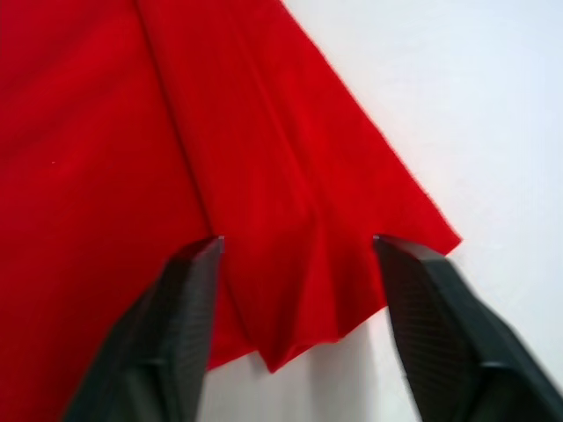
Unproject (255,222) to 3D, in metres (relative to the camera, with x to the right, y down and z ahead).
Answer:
(-0.008, 0.005, 0.111)

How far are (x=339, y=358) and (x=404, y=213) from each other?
0.055m

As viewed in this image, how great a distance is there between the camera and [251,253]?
0.345 ft

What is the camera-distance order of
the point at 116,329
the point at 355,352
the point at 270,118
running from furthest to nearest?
the point at 270,118
the point at 355,352
the point at 116,329

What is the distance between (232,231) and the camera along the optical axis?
109 mm

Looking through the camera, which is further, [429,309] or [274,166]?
[274,166]

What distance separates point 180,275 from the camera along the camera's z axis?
71mm

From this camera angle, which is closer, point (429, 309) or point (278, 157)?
point (429, 309)

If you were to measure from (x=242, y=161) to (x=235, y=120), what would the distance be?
20 mm

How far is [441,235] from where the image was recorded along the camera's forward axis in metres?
0.112

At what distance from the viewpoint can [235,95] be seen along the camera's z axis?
14.0 centimetres

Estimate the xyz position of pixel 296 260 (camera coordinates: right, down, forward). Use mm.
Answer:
(4, 16, 103)

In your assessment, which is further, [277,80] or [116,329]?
[277,80]

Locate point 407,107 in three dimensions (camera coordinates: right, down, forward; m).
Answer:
(0.047, -0.038, 0.128)

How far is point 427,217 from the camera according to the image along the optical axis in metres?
0.115

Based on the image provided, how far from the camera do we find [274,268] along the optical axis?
10.3cm

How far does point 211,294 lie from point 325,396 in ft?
0.137

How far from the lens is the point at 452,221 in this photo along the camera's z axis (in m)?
0.111

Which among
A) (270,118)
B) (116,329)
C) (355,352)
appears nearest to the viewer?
(116,329)

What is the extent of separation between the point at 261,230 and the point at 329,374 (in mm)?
46

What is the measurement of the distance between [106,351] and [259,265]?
0.166 ft

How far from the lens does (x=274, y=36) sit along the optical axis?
0.151 m
